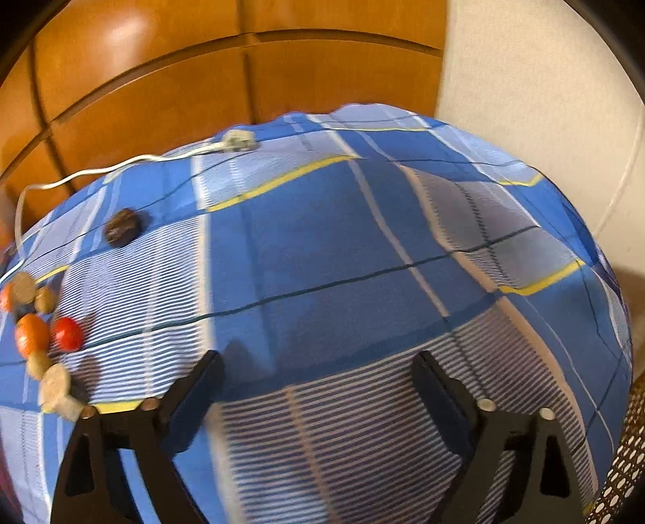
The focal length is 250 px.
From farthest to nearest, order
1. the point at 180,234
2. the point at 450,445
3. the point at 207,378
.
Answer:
the point at 180,234
the point at 207,378
the point at 450,445

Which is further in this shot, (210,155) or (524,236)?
(210,155)

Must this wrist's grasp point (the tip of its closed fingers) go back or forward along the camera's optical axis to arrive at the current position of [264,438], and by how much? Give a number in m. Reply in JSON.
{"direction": "back", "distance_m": 0.036}

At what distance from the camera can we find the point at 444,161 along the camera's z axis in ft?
0.81

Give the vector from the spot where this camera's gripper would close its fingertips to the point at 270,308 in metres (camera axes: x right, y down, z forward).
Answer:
(-0.027, -0.021, 0.007)

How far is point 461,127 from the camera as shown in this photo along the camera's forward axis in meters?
0.37

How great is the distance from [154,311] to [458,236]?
220mm

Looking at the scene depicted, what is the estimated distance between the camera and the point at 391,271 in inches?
5.87

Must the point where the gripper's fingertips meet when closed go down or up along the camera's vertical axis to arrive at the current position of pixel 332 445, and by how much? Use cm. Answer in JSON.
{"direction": "down", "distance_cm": 3.5}

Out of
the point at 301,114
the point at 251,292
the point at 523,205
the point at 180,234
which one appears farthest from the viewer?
the point at 301,114

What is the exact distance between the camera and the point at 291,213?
0.18 metres

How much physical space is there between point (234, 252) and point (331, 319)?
8.2 centimetres

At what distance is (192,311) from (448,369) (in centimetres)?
14.8

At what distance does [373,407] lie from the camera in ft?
0.33

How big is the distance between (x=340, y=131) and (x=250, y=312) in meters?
0.27

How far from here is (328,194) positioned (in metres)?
0.18

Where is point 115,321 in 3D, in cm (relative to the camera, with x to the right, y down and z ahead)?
(-14.2, 2.8, 12.9)

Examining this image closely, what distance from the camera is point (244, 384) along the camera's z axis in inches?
4.30

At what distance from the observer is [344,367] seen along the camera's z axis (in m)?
0.11

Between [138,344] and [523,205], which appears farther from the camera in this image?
[523,205]

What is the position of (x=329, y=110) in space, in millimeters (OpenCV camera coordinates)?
(21, -299, 360)

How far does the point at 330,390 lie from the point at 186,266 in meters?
0.12

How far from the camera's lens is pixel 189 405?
71mm

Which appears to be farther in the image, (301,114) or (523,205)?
(301,114)

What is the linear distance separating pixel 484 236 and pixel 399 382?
0.430 feet

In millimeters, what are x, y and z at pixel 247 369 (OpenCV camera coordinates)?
(-35, 44, 114)

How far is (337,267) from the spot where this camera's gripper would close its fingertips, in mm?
51
